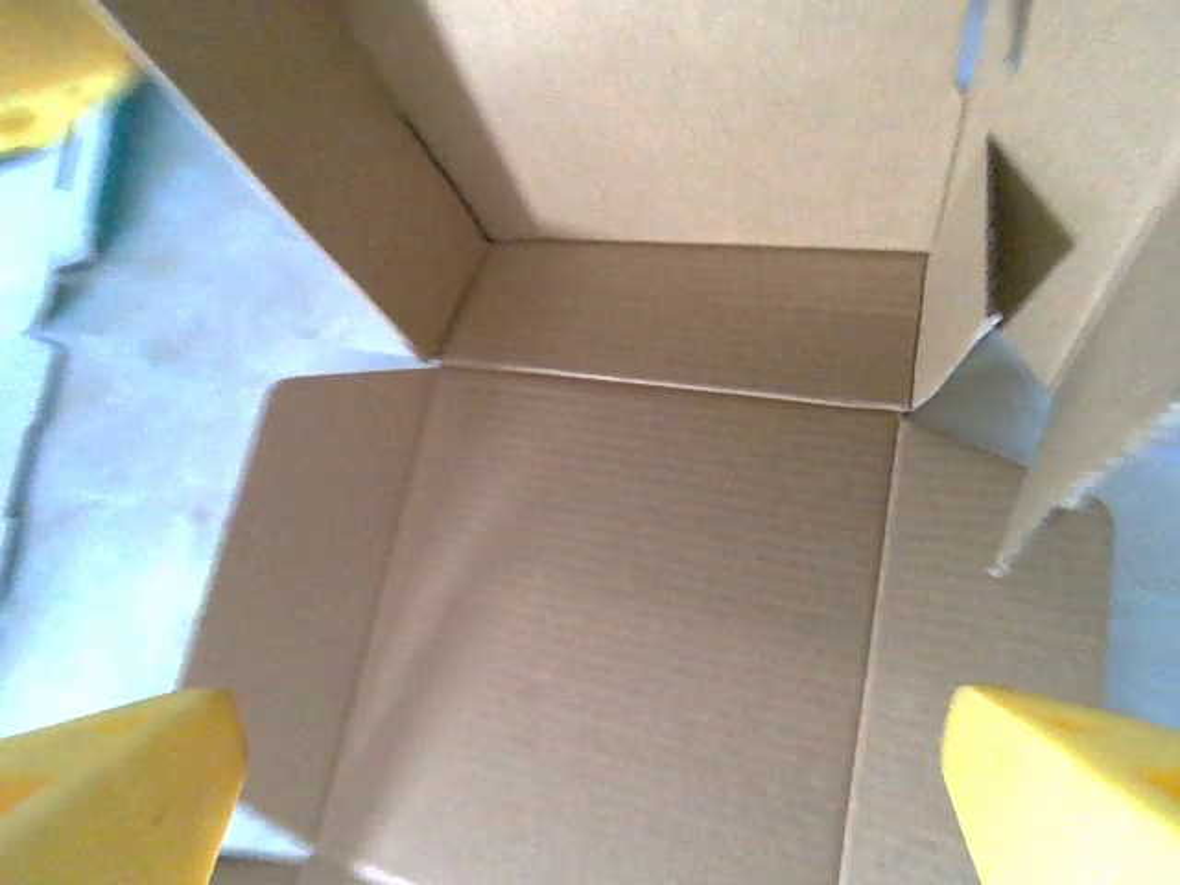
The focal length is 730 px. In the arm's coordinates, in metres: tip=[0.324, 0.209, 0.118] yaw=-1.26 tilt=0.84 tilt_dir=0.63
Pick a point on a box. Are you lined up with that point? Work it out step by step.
Box: pixel (616, 594)
Spot straight below the gripper: (724, 713)
Gap right in the picture ~ -0.028 m
Gap up in the picture ~ 0.032 m
Picture right, in the arm's axes = (cos(yaw), sin(yaw)) = (cos(-1.26), sin(-1.26)) = (0.306, -0.952)
Picture up, in the arm's axes = (-sin(yaw), cos(yaw)) = (0.952, 0.306)
Move = gap right * picture right + gap up * picture up = -0.028 * (0.306, -0.952) + 0.032 * (0.952, 0.306) = (0.022, 0.036) m
New position = tip + move = (0.324, 0.209) + (0.022, 0.036) = (0.346, 0.245) m
Length of the move = sqrt(0.022**2 + 0.036**2) = 0.042 m
Lined up (within 0.02 m)? 0.042 >= 0.02, so no
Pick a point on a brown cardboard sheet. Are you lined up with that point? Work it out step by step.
Brown cardboard sheet: pixel (801, 323)
Spot straight below the gripper: (724, 713)
Gap right in the picture ~ 0.030 m
Gap up in the picture ~ 0.105 m
Picture right, in the arm's axes = (cos(yaw), sin(yaw)) = (cos(-1.26), sin(-1.26)) = (0.306, -0.952)
Picture up, in the arm's axes = (-sin(yaw), cos(yaw)) = (0.952, 0.306)
Move = gap right * picture right + gap up * picture up = 0.030 * (0.306, -0.952) + 0.105 * (0.952, 0.306) = (0.109, 0.004) m
New position = tip + move = (0.324, 0.209) + (0.109, 0.004) = (0.433, 0.213) m
Length of the move = sqrt(0.109**2 + 0.004**2) = 0.109 m
Lined up (within 0.02 m)? 0.109 >= 0.02, so no
